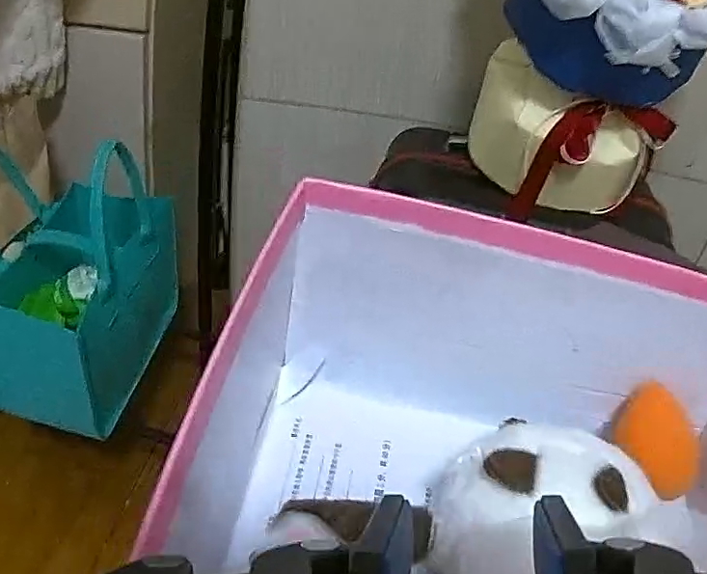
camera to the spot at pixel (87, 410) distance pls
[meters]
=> 0.818 m
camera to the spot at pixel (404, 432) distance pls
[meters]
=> 0.314 m
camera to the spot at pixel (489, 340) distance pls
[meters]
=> 0.293 m
